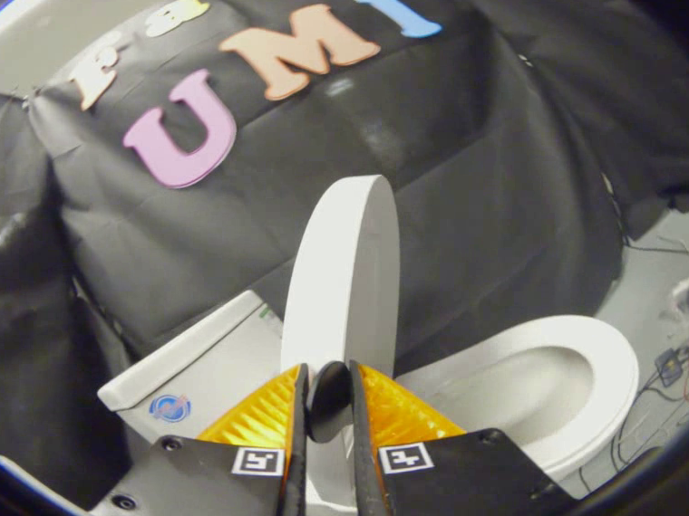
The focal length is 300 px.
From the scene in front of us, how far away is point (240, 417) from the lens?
8.9 cm

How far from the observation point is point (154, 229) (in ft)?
2.060

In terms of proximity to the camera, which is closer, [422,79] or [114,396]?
[114,396]

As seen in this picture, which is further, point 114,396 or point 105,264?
point 105,264

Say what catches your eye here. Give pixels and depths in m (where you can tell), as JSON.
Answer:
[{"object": "small dark round knob", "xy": [329, 399]}, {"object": "raised white plastic toilet lid", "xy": [344, 277]}, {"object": "white cistern", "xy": [196, 367], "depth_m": 0.308}, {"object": "white oval toilet seat", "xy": [618, 377]}]

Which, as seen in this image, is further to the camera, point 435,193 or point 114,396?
point 435,193

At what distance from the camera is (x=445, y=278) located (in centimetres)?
67.4

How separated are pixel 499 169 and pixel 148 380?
33.12 inches

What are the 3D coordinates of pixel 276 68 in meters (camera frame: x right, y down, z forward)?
(-0.156, -0.519, 0.554)

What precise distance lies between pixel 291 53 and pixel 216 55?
7.88 inches

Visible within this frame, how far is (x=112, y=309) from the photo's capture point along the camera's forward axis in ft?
2.056

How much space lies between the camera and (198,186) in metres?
0.622

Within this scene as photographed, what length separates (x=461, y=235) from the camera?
666 millimetres

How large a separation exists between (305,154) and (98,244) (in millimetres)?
629

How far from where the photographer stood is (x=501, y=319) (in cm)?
68.8

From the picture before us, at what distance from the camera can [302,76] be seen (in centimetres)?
56.5

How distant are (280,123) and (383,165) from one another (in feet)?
0.849

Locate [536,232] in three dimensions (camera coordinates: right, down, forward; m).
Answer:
(0.514, -0.076, 0.673)
